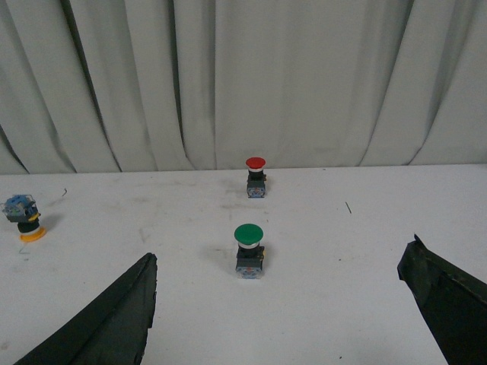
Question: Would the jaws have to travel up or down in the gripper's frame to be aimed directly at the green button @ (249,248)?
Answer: down

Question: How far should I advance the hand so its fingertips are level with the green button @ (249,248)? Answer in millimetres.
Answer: 221 mm

